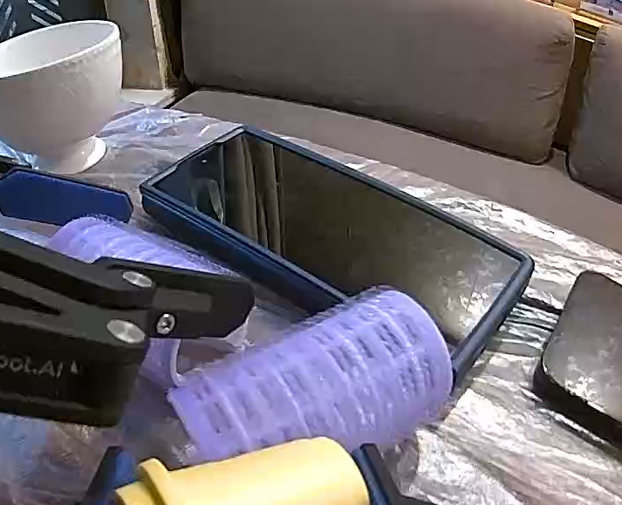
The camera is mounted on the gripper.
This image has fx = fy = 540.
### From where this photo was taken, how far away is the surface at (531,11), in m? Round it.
It's roughly 1.00 metres from the lens.

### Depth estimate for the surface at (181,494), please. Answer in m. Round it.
Roughly 0.08 metres from the viewpoint.

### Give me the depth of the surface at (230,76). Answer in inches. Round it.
Estimated at 54 inches.

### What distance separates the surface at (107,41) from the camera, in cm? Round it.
Its depth is about 25 centimetres.

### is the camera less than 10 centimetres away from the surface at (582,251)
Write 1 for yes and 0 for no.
0

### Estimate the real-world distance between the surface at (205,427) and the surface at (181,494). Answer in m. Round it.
The distance is about 0.04 metres.

